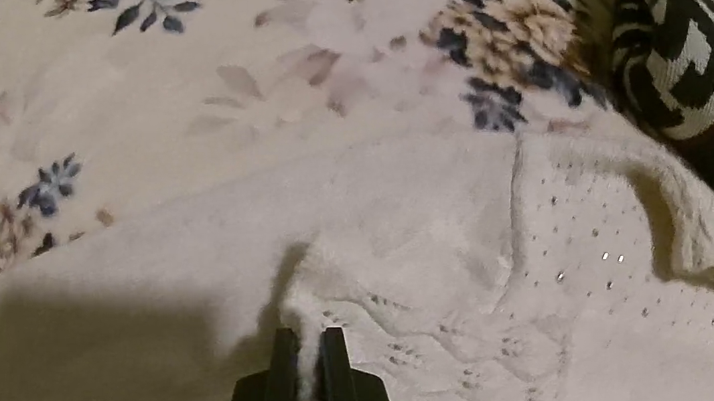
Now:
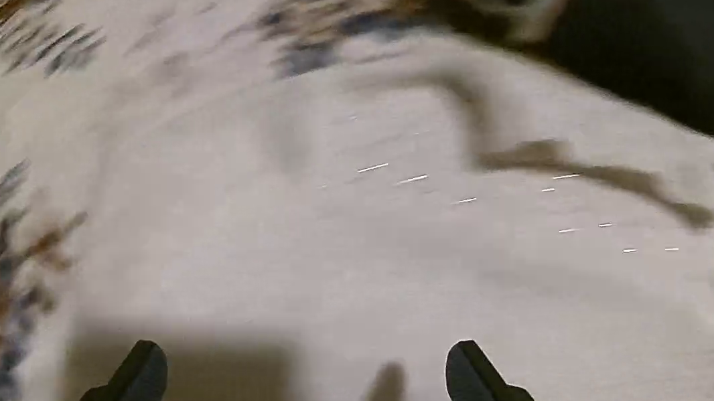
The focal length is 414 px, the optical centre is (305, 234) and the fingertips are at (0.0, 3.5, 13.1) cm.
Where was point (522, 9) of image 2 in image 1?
[690, 110]
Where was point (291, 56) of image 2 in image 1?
[483, 96]
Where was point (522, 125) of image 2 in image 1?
[699, 244]
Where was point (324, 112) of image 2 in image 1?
[538, 187]
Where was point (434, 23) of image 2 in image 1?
[598, 93]
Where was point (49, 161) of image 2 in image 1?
[122, 156]
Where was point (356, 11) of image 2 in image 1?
[536, 57]
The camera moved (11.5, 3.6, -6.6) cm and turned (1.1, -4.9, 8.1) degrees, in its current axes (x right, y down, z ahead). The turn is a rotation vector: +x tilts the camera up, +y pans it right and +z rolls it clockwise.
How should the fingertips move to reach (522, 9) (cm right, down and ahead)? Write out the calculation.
In image 1: (690, 110)
Lens distortion: too large to triangulate
Estimated depth ≈ 22.5 cm
Right of the camera ≈ 14.9 cm
Down from the camera ≈ -15.5 cm
From the fingertips = (right, down, depth) − fingertips = (14.9, -15.5, 22.5) − (0.0, 3.5, 13.1) = (14.9, -19.0, 9.4) cm
Between the fingers? no
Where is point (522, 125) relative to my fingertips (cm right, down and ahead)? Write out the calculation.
In image 1: (699, 244)
Lens distortion: too large to triangulate
Estimated depth ≈ 22.8 cm
Right of the camera ≈ 13.6 cm
Down from the camera ≈ -6.8 cm
From the fingertips = (right, down, depth) − fingertips = (13.6, -6.8, 22.8) − (0.0, 3.5, 13.1) = (13.6, -10.3, 9.7) cm
Between the fingers? no
